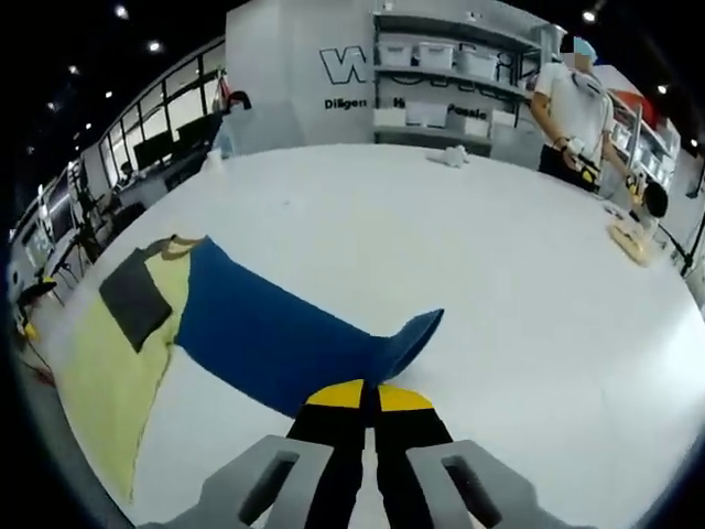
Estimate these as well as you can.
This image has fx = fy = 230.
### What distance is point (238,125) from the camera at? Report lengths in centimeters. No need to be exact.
92 cm from the camera.

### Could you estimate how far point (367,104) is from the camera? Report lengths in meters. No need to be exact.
Maybe 1.96 m.

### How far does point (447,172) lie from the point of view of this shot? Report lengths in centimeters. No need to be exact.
It's roughly 58 cm from the lens.

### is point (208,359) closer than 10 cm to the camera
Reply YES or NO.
NO.

